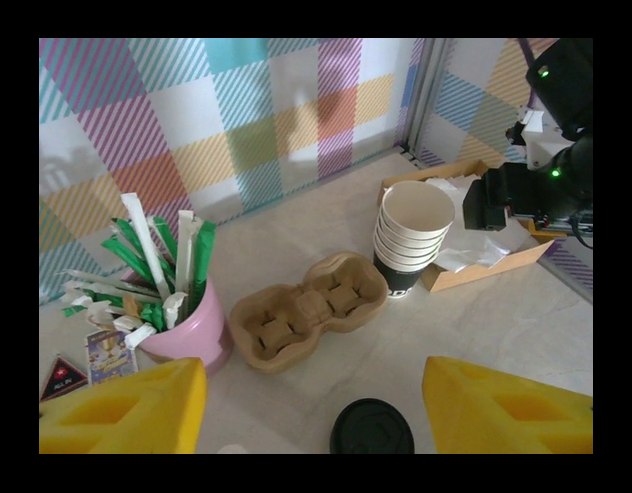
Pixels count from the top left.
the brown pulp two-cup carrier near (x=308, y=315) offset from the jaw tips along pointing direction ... 29.2 centimeters
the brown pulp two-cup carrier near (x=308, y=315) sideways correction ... left by 0.3 centimeters
